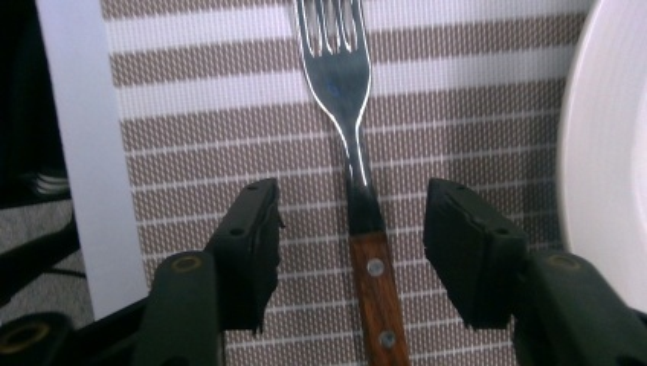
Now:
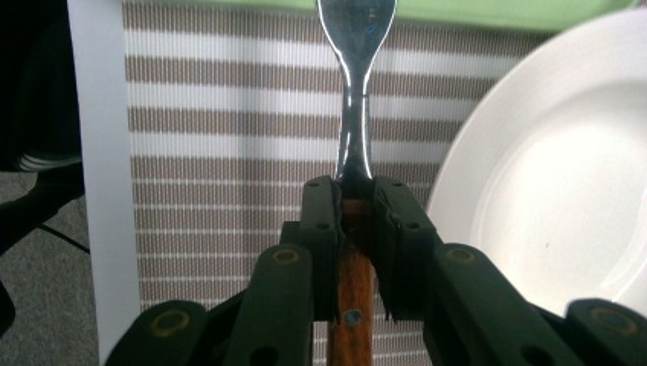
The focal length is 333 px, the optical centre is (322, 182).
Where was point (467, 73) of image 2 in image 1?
out of view
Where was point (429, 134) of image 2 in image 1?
[524, 41]
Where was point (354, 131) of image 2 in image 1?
moved
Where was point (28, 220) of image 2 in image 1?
[56, 251]
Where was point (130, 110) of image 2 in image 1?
[113, 60]
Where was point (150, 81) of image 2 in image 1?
[134, 17]
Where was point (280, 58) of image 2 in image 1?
out of view
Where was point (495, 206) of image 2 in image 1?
[641, 133]
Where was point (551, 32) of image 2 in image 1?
out of view
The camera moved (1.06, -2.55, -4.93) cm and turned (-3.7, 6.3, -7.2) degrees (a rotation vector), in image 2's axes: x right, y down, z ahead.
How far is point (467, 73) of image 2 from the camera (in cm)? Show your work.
Same point in image 1: out of view, so can't triangulate
Depth ≈ 17.1 cm
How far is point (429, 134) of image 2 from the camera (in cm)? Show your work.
Same point in image 1: (524, 41)
Lens distortion: small
With the camera's turn undone = (524, 41) rotated by (3.7, -6.3, 7.2) degrees = (498, 48)
Shift in y = 48 - 134 = -86 px
Pixels from centre = 48 - 182 = -134 px
Depth = (focal length * move down - pixels from centre * move ahead) / shift = (333 * (-2.55) - (-134) * (-4.93)) / (-86) = (-849.15 - 660.62) / (-86) = -1509.77 / (-86) = 17.6 cm
